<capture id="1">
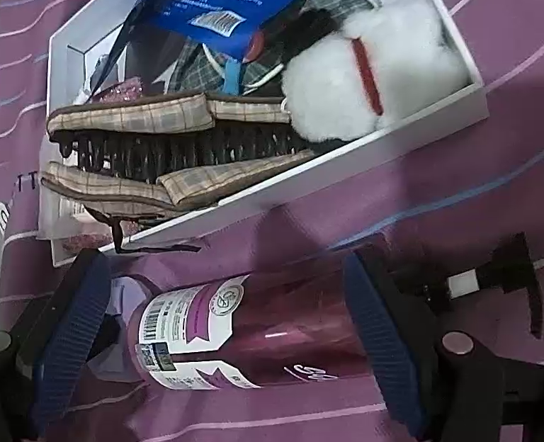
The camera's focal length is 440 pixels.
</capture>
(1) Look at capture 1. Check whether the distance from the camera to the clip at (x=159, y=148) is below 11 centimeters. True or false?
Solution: False.
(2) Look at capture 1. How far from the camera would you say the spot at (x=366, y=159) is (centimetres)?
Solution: 18.1
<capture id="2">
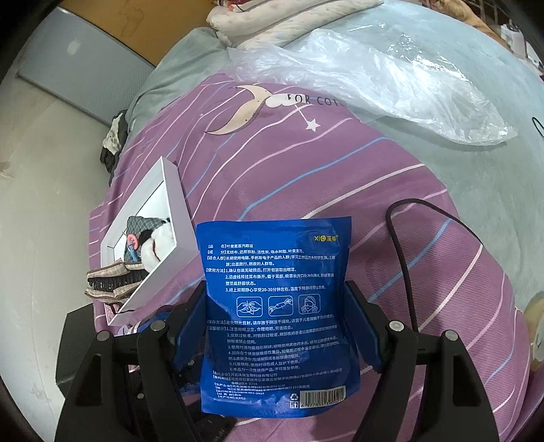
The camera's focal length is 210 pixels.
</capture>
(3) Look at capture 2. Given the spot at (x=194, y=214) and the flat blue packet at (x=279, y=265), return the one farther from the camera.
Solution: spot at (x=194, y=214)
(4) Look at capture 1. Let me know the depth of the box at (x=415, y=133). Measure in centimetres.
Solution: 16.6
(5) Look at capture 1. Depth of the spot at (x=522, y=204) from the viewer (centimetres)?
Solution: 15.8
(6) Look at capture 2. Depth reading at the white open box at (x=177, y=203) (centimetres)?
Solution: 26.0
